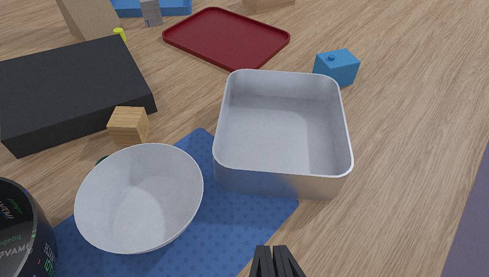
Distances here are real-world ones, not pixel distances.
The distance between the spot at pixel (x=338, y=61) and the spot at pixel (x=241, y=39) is 9.4 inches.
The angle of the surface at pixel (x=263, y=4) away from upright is 0 degrees.
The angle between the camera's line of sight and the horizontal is 49 degrees.
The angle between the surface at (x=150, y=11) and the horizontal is 90 degrees.
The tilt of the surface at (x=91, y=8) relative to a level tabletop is 64 degrees.
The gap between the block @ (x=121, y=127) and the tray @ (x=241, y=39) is 7.8 inches.
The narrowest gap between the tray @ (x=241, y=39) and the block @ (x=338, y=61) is 3.8 inches.
